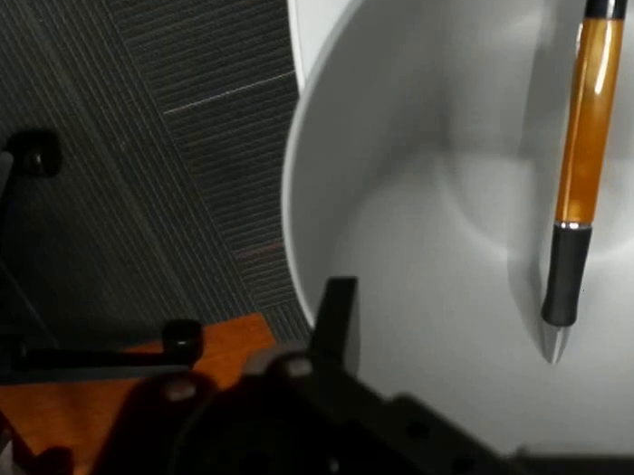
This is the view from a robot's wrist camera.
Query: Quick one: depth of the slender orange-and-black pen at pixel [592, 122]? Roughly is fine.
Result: 19 centimeters.
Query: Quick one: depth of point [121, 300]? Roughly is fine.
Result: 120 centimeters.
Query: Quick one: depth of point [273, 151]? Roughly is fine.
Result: 102 centimeters.
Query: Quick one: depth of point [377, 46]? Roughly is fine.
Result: 16 centimeters.
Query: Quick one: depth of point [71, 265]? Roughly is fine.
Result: 117 centimeters.
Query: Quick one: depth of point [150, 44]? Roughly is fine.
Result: 98 centimeters.
